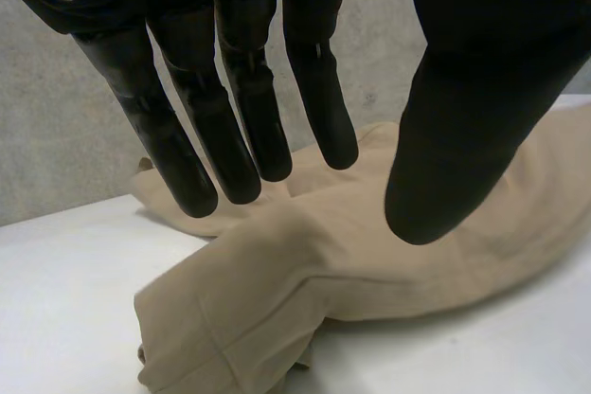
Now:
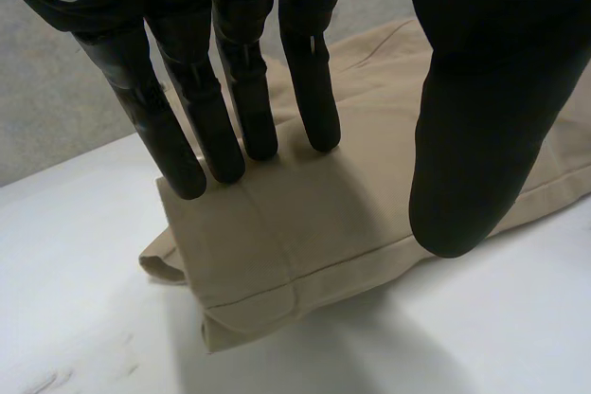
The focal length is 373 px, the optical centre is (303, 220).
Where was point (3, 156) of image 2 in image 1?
[40, 191]
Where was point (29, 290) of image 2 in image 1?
[31, 343]
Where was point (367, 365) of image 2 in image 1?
out of view
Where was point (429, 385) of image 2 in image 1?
out of view
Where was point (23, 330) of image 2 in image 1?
[14, 391]
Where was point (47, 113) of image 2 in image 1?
[90, 156]
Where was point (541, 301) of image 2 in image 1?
out of view
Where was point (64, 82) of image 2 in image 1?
[112, 131]
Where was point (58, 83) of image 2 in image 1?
[105, 131]
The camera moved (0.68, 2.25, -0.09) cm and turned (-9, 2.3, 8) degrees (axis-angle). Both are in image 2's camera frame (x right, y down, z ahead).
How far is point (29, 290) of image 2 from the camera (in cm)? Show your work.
Match in image 1: (31, 343)
Lens distortion: small
With the camera's turn undone = (31, 343) rotated by (9, -2.3, -8) degrees = (36, 320)
Shift in y = 320 − 290 = 30 px
Pixels from centre = 320 − 220 = 100 px
Depth = (focal length × move down − pixels from centre × move ahead) / shift = (373 × 2.25 − 100 × (-0.09)) / 30 = (839.25 − (-9)) / 30 = 848.25 / 30 = 28.3 cm
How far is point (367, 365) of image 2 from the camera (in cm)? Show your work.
Match in image 1: out of view, so can't triangulate
Depth by eye ≈ 14.9 cm
